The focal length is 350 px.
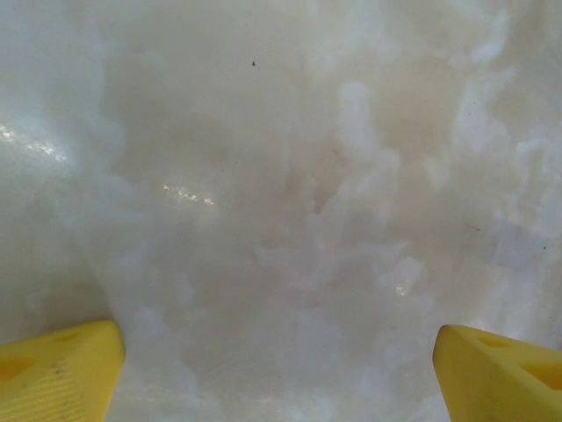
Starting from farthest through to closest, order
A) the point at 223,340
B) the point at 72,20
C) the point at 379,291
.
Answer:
the point at 379,291, the point at 223,340, the point at 72,20

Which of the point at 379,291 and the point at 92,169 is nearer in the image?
the point at 92,169

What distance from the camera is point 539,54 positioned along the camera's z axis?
132mm

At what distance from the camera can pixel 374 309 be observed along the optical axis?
0.423 feet

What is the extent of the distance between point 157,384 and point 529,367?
0.311ft

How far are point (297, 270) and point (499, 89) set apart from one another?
0.334 feet

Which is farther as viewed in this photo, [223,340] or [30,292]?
[223,340]

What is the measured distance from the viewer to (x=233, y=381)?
112 mm

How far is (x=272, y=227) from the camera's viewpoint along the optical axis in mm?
105

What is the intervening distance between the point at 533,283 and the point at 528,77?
0.315 ft

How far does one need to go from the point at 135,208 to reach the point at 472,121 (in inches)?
4.71

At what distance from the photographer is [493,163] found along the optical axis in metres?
0.135

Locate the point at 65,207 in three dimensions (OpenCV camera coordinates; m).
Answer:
(-0.051, -0.002, 0.083)

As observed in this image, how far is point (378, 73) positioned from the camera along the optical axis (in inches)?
4.20

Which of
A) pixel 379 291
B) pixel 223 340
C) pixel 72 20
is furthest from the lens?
pixel 379 291

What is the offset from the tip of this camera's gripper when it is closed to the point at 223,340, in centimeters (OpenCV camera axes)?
(-1.7, 0.5, 1.4)

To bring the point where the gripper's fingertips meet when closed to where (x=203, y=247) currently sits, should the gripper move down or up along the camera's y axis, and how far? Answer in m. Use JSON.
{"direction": "up", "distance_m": 0.025}

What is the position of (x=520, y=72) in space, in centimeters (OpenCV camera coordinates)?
(9.3, -5.4, 13.0)

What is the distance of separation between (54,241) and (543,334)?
8.81 inches

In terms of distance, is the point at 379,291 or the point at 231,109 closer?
the point at 231,109

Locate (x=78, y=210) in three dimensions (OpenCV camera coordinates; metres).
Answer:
(-0.048, -0.001, 0.084)

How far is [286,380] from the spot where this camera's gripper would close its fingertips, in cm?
3.6

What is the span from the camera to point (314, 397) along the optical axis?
12.8 cm

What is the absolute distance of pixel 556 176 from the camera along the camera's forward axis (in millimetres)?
153

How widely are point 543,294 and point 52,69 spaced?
21.9 cm

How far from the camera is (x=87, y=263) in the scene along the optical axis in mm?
87

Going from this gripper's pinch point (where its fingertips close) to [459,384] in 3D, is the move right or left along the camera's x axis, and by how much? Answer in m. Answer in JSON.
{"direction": "right", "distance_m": 0.044}
